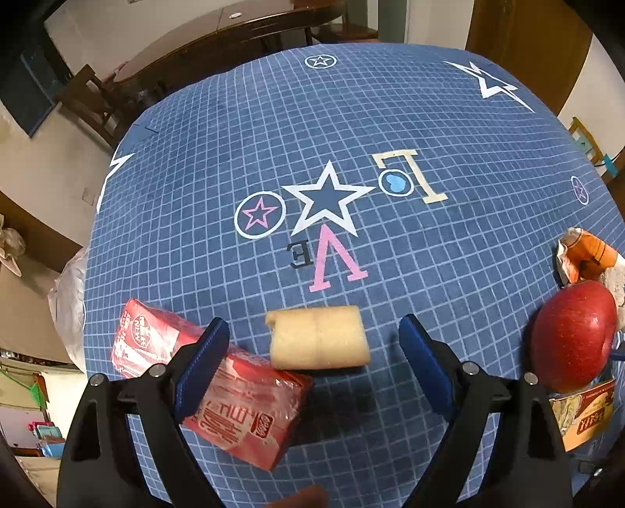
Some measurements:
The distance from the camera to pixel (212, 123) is 221 millimetres.
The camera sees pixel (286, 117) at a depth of 207 millimetres.
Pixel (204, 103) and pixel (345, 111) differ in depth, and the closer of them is pixel (345, 111).
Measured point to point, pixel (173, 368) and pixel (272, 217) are 122 millimetres apart.
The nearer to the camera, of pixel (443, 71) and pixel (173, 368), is pixel (173, 368).
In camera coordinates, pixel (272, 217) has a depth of 169 millimetres.
